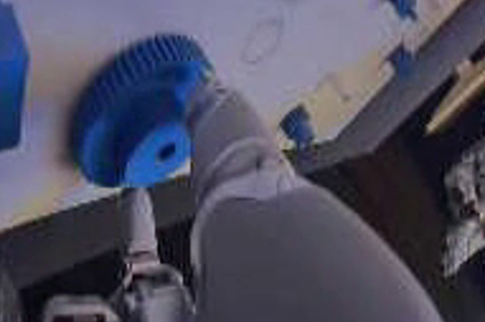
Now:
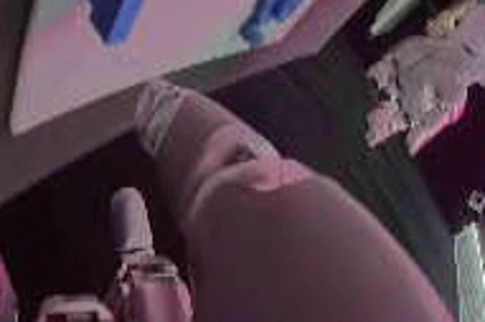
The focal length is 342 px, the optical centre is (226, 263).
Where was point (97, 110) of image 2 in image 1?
[75, 219]
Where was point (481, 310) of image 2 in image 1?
out of view
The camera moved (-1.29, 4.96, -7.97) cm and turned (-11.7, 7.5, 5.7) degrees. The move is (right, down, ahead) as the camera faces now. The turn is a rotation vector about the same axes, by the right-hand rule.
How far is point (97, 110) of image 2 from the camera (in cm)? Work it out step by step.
Match in image 1: (75, 219)
Lens distortion: too large to triangulate
Depth by eye: about 24.4 cm
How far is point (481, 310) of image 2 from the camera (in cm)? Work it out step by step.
Match in image 1: out of view, so can't triangulate
Depth by eye: about 186.0 cm
